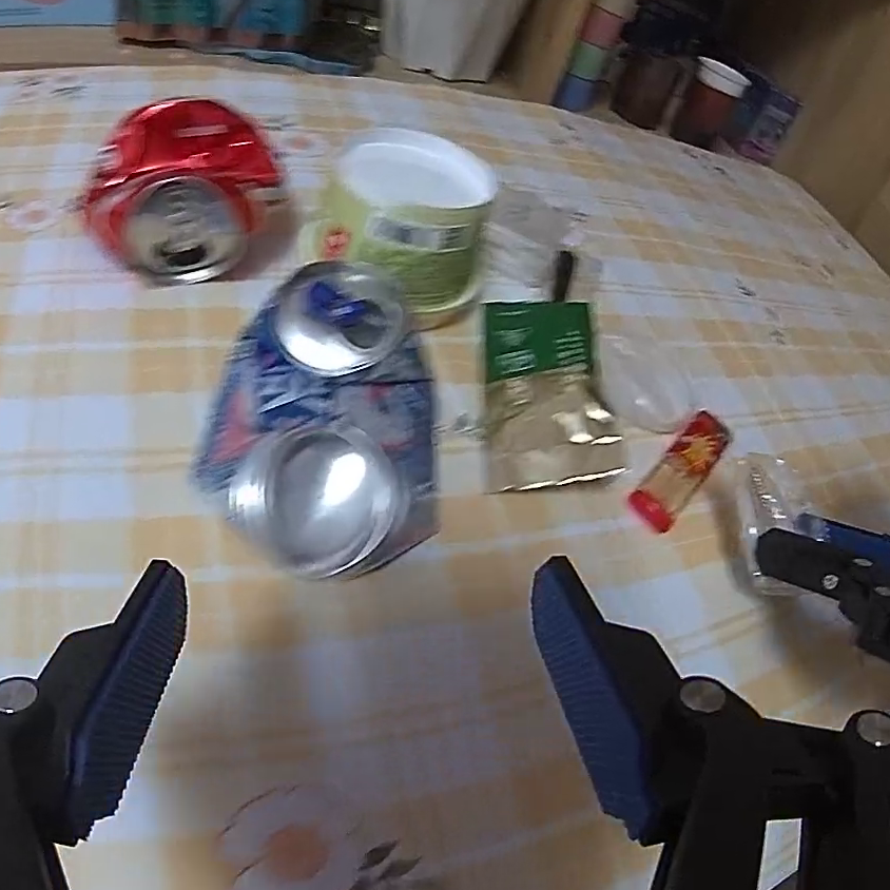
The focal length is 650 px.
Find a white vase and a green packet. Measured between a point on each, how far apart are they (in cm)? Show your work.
White vase: pixel (456, 4), depth ≈ 54.3 cm
Green packet: pixel (549, 432), depth ≈ 24.6 cm
Difference in the image plane ≈ 39.6 cm
Depth difference = 54.3 - 24.6 = 29.7 cm
Distance = sqrt(difference in the image plane^2 + depth difference^2) = sqrt(39.6^2 + 29.7^2) = 49.5 cm
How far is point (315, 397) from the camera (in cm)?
23.7
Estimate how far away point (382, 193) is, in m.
0.258
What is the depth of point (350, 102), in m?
0.460
